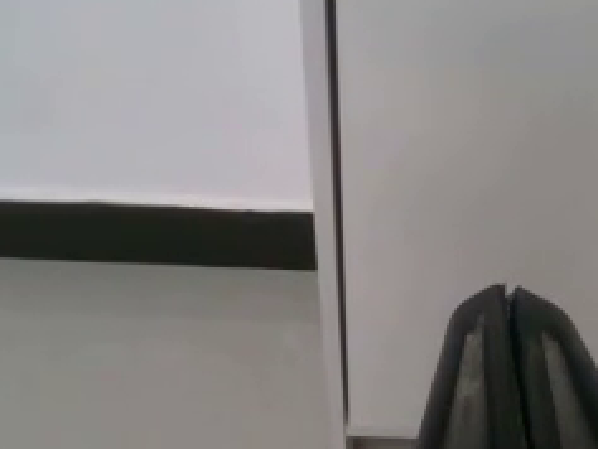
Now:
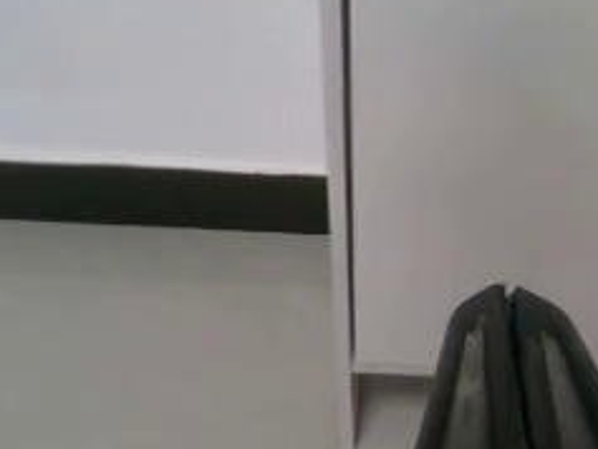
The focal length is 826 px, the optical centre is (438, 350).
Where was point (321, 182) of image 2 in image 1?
[311, 216]
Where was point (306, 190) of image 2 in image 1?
[300, 226]
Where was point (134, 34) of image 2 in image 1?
[119, 71]
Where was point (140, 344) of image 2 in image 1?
[126, 391]
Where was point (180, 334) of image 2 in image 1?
[168, 380]
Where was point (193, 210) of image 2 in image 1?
[183, 248]
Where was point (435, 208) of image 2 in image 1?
[431, 278]
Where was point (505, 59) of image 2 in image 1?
[507, 130]
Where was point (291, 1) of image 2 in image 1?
[282, 37]
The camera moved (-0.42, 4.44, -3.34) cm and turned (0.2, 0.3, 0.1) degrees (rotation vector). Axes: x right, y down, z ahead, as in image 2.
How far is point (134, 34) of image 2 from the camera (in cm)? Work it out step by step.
Match in image 1: (119, 71)
Lens distortion: small
Without the rotation = (119, 71) rotated by (-0.2, -0.3, -0.1) degrees = (114, 74)
Parallax in y = 74 − 34 = 40 px
Pixels from centre = 74 − 350 = -276 px
Depth = (focal length × move down − pixels from centre × move ahead) / parallax = (826 × 4.44 − (-276) × (-3.34)) / 40 = (3667.44 − 921.84) / 40 = 2745.6 / 40 = 68.6 cm
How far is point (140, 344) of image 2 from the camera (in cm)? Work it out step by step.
Match in image 1: (126, 391)
Lens distortion: small
Without the rotation = (126, 391) rotated by (-0.2, -0.3, -0.1) degrees = (121, 395)
Parallax in y = 395 − 344 = 51 px
Pixels from centre = 395 − 350 = 45 px
Depth = (focal length × move down − pixels from centre × move ahead) / parallax = (826 × 4.44 − 45 × (-3.34)) / 51 = (3667.44 − (-150.3)) / 51 = 3817.74 / 51 = 74.9 cm
